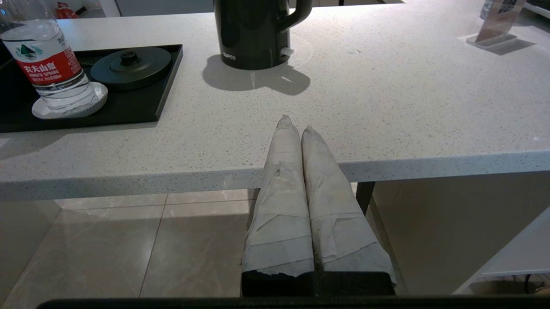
Give the depth of the spot at pixel (x=406, y=206) relative to the camera. Tell me briefly.
Approximately 88.8 centimetres.
By what amount is the spot at pixel (x=91, y=215) deeper than the spot at pixel (x=467, y=116)? Tell me briefly.
83.3 centimetres, approximately.
Roughly how far is the kettle seen at (x=253, y=34) from the spot at pixel (x=226, y=43) in the actual scene? Tell me briefly.
Roughly 5.2 centimetres.
